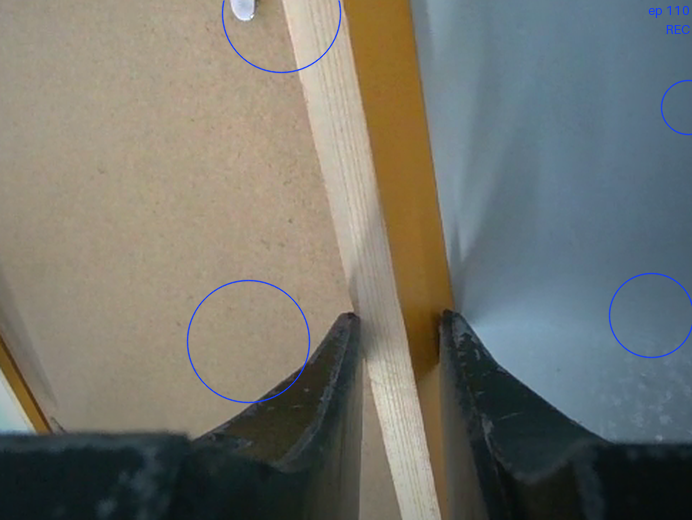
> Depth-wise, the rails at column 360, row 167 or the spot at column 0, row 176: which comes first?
rails at column 360, row 167
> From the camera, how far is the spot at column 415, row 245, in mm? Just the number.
130
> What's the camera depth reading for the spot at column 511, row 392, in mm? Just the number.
92
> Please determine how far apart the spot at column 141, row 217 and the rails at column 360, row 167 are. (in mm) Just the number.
123
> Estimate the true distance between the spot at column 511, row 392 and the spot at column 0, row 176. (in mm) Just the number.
265
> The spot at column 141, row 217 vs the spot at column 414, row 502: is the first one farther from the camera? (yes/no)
yes
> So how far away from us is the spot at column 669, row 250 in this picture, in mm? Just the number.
108
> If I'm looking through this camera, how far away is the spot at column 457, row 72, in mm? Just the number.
119
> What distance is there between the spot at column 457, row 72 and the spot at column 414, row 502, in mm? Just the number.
113
